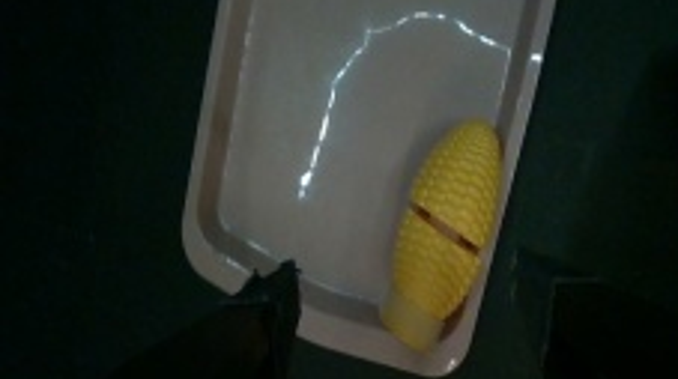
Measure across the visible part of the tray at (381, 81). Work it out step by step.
Actual span ≈ 14.4 cm
Opposite edges: (212, 44), (527, 113)
Span in the image = √((527 - 212)² + (113 - 44)²) = 322 px
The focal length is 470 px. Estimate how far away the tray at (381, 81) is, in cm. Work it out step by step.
Depth = focal length · actual span / span in the image = 470 · 14.4 / 322 = 21.0 cm
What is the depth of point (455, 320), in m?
0.211
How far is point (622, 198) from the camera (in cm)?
20.7
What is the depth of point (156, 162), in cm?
23.7
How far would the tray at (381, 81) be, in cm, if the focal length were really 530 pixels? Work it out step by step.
Depth = focal length · actual span / span in the image = 530 · 14.4 / 322 = 23.7 cm
